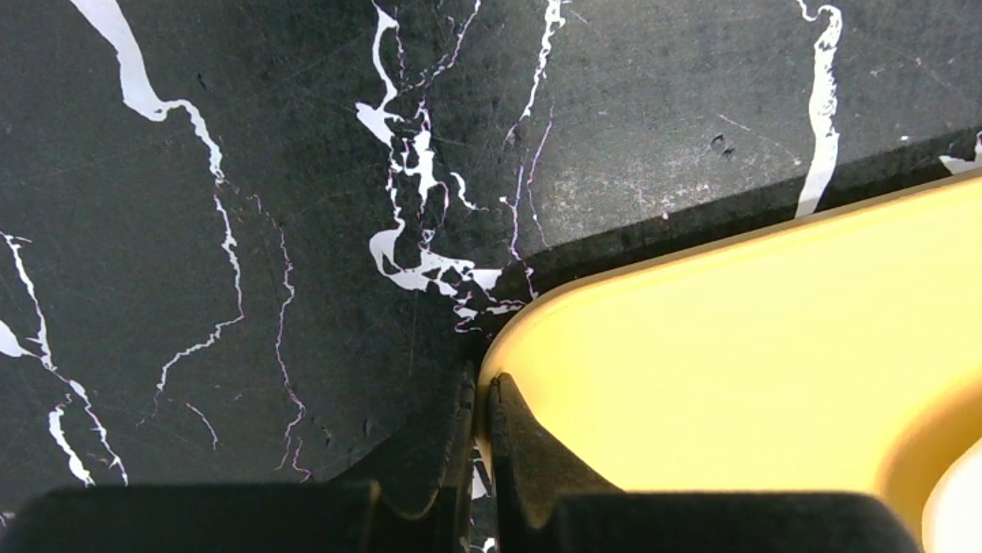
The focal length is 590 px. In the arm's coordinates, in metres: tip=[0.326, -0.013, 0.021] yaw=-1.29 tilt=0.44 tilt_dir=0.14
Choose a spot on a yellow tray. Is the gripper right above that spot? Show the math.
Yellow tray: pixel (800, 357)
Where the gripper would land: (480, 376)
Gap right in the picture ≈ 0.083 m
Gap up in the picture ≈ 0.004 m
Picture right, in the arm's axes = (cos(yaw), sin(yaw)) = (cos(-1.29), sin(-1.29)) = (0.277, -0.961)
Picture up, in the arm's axes = (-sin(yaw), cos(yaw)) = (0.961, 0.277)
Move = gap right · picture right + gap up · picture up = 0.083 · (0.277, -0.961) + 0.004 · (0.961, 0.277) = (0.027, -0.079) m
New position = tip + move = (0.326, -0.013) + (0.027, -0.079) = (0.353, -0.092) m
Length of the move = √(0.027² + (-0.079)²) = 0.083 m
Lined up (within 0.02 m)? 0.083 ≥ 0.02, so no
